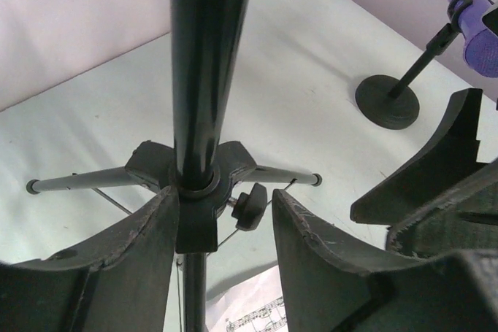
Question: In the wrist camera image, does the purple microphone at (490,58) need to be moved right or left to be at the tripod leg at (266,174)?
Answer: left

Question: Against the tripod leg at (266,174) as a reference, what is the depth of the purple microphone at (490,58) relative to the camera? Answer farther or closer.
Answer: closer

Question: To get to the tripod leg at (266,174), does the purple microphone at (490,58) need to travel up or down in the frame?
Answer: down

